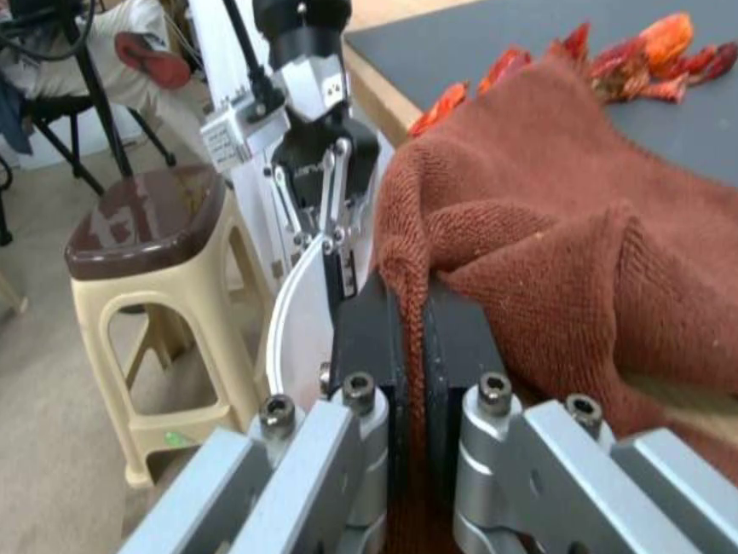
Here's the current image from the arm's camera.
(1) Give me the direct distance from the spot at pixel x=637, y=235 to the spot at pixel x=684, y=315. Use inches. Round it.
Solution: 1
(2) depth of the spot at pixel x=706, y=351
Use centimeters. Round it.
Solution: 12
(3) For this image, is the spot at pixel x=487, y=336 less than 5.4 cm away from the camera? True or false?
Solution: False.
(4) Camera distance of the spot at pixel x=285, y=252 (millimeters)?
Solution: 1221
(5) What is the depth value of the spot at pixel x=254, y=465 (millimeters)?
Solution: 79
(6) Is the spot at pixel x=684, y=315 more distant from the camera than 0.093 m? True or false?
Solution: True.
